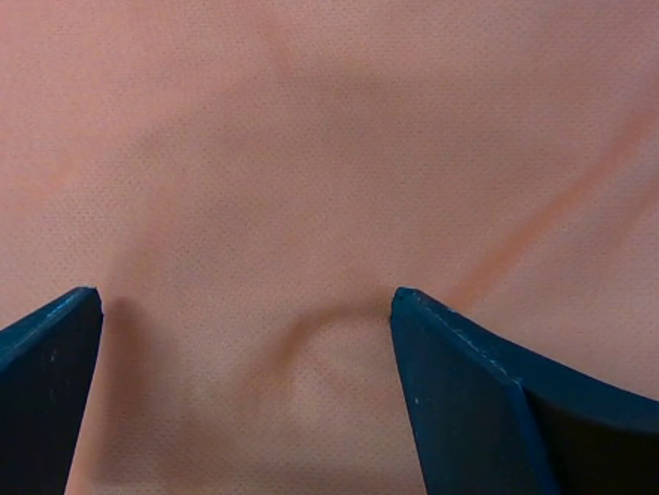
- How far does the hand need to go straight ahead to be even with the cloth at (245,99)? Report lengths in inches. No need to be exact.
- Projected onto the approach axis, the distance from the fingertips to the cloth at (245,99) comes to 2 in.
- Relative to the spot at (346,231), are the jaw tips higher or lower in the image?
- In the image, the jaw tips appear lower than the spot at (346,231).
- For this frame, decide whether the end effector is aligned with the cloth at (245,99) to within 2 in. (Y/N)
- Y
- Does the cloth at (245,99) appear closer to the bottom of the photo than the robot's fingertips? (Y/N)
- N.
